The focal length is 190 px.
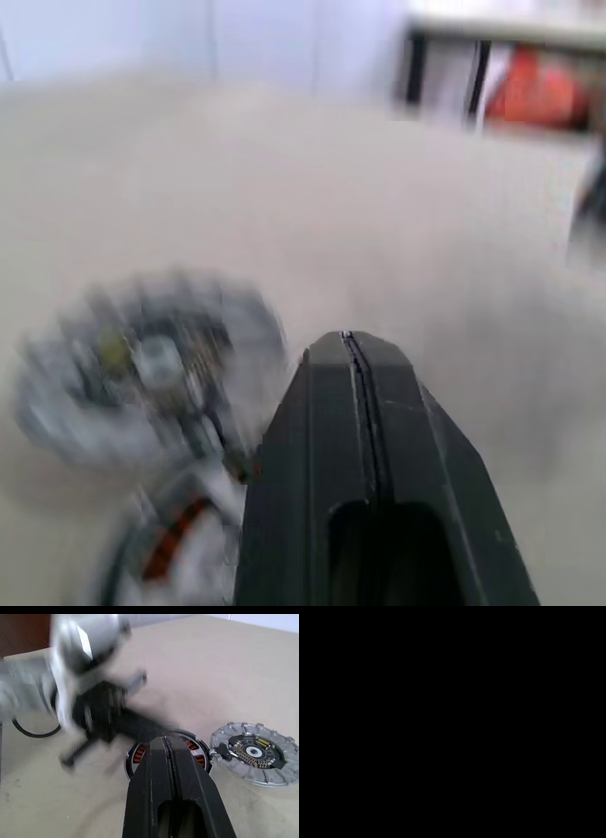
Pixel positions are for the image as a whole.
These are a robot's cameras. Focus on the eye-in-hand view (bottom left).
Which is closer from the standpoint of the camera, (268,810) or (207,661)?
(268,810)

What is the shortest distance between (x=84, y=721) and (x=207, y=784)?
138mm

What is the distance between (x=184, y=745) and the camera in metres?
0.081

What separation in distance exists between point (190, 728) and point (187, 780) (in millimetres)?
185

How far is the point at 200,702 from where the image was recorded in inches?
10.93

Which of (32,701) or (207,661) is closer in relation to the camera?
(32,701)

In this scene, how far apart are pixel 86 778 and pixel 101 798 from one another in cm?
3.2

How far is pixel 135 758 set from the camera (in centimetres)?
17.6

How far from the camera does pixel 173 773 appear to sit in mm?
67

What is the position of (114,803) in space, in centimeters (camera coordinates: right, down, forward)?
(-3.3, 7.7, 18.4)

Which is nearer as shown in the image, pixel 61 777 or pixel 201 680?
pixel 61 777

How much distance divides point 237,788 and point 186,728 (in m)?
0.092

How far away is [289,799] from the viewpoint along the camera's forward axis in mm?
170

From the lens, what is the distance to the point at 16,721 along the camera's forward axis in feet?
0.949

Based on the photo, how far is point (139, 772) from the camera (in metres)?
0.071

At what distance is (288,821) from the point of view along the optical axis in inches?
6.17

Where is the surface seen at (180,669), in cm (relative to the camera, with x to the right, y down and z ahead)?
(6.4, -11.0, 35.7)
